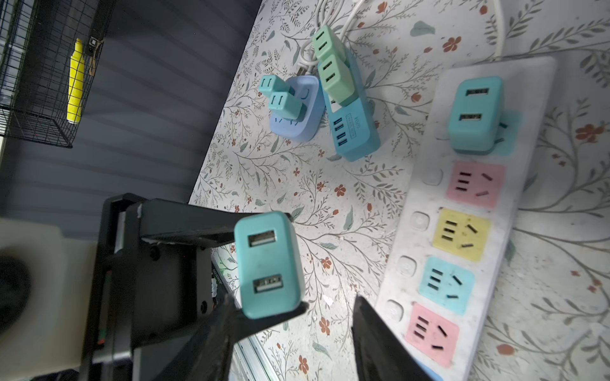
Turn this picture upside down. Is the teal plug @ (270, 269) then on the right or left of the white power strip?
Right.

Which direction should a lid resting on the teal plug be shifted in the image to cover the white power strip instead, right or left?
Right.

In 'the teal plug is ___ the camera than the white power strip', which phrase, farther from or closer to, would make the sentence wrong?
Farther from.

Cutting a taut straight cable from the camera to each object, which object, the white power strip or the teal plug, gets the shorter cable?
The teal plug.

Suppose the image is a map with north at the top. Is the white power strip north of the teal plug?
Yes.

